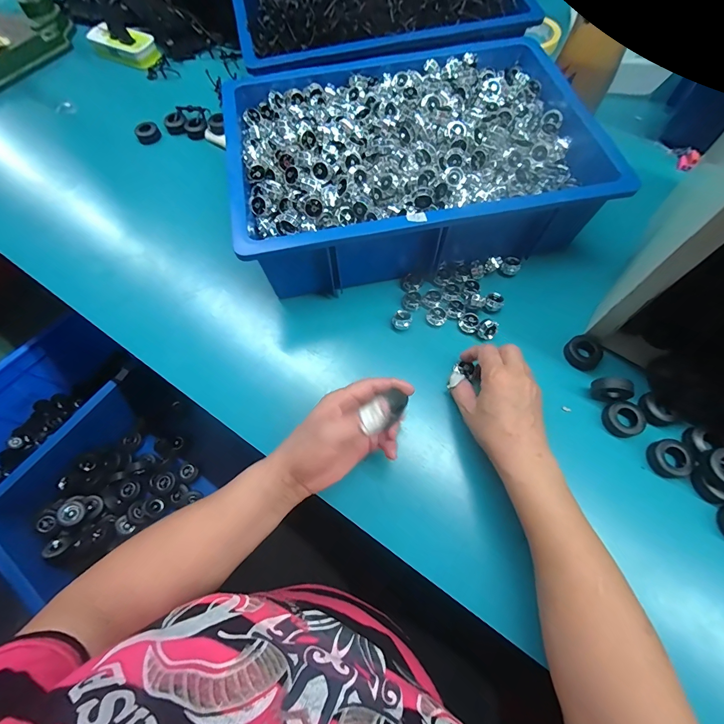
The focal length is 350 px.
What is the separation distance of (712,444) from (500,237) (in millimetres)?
319

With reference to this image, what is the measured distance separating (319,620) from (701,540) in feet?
1.25

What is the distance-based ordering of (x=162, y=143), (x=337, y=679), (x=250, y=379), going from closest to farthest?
1. (x=337, y=679)
2. (x=250, y=379)
3. (x=162, y=143)

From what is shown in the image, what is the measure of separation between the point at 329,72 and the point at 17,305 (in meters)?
1.73

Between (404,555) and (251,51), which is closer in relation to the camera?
(404,555)

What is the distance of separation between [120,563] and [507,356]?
40.3 cm

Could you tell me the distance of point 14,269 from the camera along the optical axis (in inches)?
55.76

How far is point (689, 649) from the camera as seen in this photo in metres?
0.32

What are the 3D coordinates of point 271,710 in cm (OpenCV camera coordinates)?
(-5.3, 20.3, 20.5)

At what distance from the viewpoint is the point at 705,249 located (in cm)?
29.4

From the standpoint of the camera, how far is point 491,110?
18.79 inches

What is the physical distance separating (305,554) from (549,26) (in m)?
1.15

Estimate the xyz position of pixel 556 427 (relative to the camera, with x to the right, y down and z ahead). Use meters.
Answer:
(0.230, 0.078, 0.417)

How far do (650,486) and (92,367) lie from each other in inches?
54.32

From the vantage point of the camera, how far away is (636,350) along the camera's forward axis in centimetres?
42.3

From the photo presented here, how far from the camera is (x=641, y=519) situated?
1.220 feet

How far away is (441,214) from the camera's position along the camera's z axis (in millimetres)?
381

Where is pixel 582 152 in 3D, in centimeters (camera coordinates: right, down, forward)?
(31.3, -29.6, 49.9)

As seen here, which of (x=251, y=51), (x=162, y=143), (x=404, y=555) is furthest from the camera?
(x=162, y=143)

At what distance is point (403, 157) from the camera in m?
0.41

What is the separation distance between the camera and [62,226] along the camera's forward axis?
560 millimetres

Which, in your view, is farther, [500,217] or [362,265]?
[362,265]

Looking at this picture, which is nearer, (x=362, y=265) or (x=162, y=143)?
(x=362, y=265)
